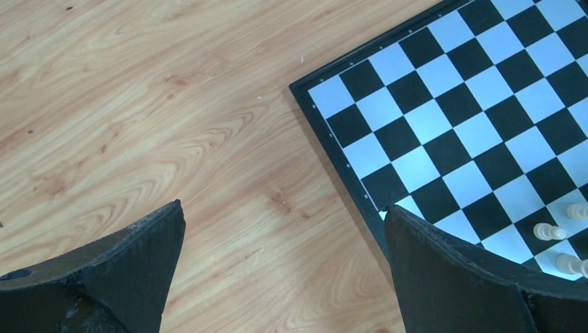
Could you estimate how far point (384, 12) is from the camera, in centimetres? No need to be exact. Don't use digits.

thirty-nine centimetres

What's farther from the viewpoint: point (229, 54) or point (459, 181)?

point (229, 54)

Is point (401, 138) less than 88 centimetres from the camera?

yes

